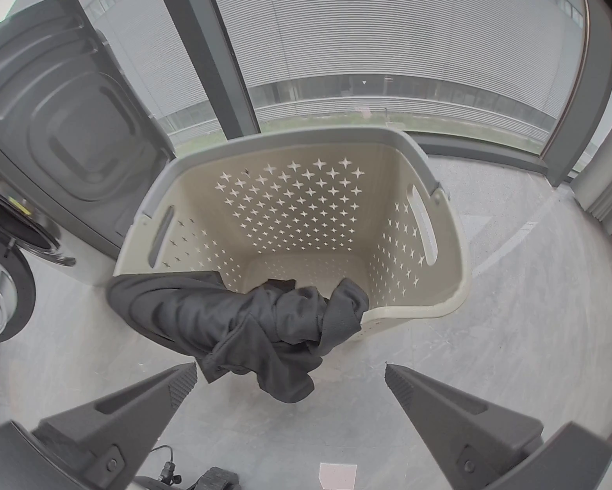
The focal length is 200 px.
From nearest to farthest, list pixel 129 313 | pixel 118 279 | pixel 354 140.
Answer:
pixel 129 313
pixel 118 279
pixel 354 140

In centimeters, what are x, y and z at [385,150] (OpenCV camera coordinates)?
(11.4, -13.6, 27.2)

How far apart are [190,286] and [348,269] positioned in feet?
1.293

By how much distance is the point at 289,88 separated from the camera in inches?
24.45

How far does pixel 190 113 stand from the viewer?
0.644 meters

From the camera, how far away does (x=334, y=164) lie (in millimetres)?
311

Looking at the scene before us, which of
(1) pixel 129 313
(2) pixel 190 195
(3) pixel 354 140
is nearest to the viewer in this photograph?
(1) pixel 129 313

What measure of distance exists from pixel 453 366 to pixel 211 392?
59.7 cm

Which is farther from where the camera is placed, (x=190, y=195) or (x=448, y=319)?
(x=448, y=319)

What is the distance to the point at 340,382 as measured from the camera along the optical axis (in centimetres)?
39.5

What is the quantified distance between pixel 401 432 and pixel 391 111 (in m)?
0.982

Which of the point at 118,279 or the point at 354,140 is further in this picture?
the point at 354,140

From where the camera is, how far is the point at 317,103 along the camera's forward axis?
2.191 feet

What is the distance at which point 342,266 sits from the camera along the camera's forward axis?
52.7cm

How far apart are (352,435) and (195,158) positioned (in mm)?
628

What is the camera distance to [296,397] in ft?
0.698

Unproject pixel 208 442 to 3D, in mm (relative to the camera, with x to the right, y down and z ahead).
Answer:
(-233, 489, 328)

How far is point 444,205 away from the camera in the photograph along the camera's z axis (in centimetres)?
18.6

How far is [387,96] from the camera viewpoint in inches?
24.71

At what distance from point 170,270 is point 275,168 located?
0.787 ft

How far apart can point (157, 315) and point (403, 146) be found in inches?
13.65

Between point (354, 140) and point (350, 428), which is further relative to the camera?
point (350, 428)

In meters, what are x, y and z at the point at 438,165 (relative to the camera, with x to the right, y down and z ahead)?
(0.527, -0.320, 0.716)
